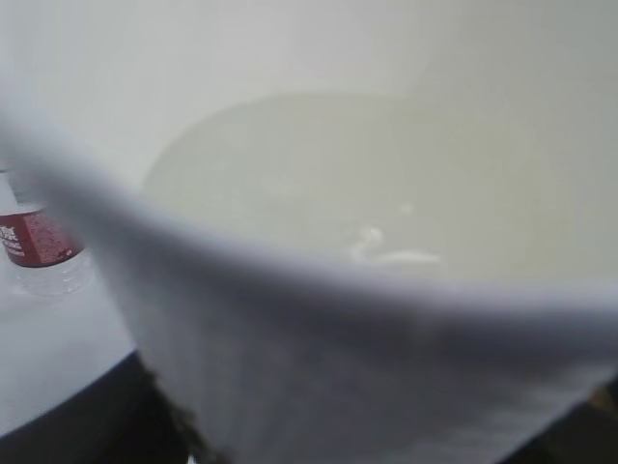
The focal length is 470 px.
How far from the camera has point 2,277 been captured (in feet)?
1.154

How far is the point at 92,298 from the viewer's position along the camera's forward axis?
0.354m

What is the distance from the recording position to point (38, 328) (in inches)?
12.83

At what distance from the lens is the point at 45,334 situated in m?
0.323

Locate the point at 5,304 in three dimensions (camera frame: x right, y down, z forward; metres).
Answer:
(-0.216, 0.060, 0.336)

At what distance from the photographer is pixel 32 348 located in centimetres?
31.4

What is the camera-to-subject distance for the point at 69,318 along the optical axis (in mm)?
336

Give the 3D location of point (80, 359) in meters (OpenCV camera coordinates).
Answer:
(-0.152, 0.092, 0.314)

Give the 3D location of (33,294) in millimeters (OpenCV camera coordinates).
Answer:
(-201, 55, 345)

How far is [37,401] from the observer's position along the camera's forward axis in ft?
0.946

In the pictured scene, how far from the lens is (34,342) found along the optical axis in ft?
1.041

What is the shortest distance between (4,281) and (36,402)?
107 mm

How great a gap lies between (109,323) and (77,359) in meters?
0.033

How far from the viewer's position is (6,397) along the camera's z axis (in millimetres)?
288
